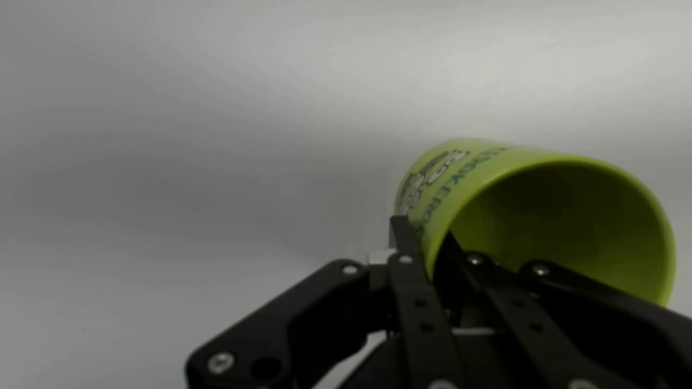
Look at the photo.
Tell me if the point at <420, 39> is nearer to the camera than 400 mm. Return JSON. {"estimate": true}
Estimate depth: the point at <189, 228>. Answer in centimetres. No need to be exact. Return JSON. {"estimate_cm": 23}
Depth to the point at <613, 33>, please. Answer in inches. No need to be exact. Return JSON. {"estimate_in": 8}
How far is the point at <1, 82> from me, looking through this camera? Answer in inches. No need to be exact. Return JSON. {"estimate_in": 8}
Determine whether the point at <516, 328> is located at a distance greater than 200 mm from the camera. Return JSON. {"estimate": false}
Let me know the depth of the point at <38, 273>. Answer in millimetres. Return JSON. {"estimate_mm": 229}
